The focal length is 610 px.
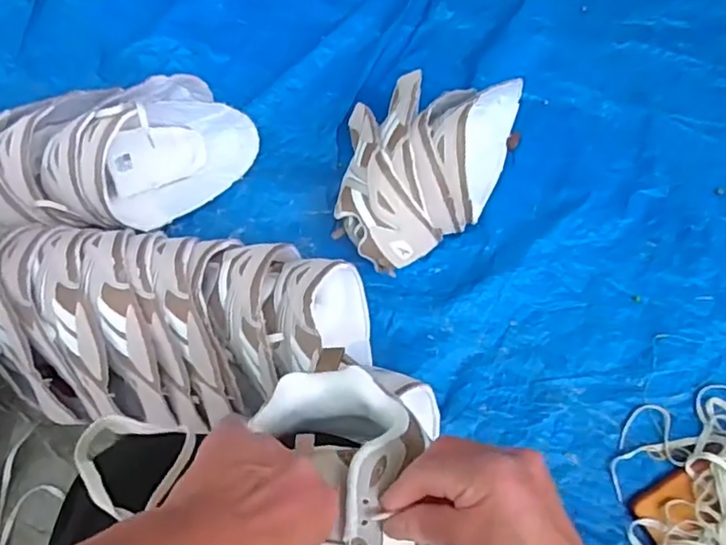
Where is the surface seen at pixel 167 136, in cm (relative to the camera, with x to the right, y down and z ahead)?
(-26.7, -18.5, 83.0)

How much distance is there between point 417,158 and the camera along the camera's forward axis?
707 mm

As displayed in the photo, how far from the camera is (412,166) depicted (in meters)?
0.705

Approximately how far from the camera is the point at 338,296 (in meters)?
0.763

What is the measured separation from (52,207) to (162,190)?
150 millimetres

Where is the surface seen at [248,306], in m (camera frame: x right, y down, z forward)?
(-0.123, 0.036, 0.647)

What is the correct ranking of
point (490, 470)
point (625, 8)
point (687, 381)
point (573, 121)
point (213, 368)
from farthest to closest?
point (625, 8) → point (573, 121) → point (687, 381) → point (213, 368) → point (490, 470)

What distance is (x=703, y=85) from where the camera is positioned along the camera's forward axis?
90.4 cm

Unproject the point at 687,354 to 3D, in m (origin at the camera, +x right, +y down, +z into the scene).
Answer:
(0.396, 0.101, 0.739)

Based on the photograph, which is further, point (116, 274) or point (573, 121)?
point (573, 121)

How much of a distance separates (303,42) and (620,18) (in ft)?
1.663

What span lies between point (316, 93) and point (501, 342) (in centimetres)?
46.9

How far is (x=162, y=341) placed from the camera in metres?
0.640

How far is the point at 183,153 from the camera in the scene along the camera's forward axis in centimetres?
85.3

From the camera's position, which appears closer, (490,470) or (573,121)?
(490,470)

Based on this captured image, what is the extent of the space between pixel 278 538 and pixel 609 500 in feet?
1.818

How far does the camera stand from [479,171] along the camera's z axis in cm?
85.7

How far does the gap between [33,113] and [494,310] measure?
0.617 meters

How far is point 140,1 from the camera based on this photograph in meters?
1.006

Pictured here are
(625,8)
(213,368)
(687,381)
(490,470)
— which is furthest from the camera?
(625,8)

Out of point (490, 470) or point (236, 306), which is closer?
point (490, 470)

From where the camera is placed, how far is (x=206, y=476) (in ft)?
0.817

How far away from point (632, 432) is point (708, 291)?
0.217m
